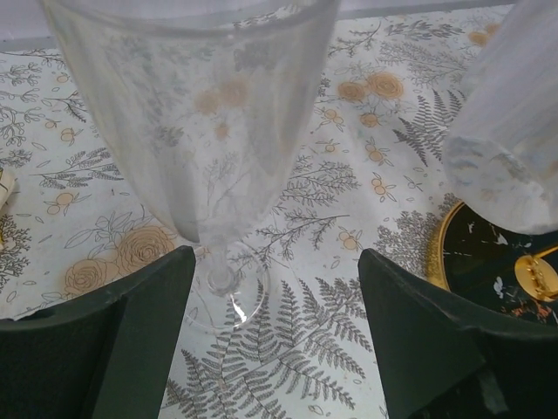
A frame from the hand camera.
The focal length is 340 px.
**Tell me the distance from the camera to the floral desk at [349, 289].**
around 24.9 cm

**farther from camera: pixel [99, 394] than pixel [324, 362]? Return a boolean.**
false

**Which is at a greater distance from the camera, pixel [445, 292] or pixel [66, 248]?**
pixel [66, 248]

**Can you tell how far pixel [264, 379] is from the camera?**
around 21.4 cm

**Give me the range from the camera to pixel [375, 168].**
around 30.5 cm

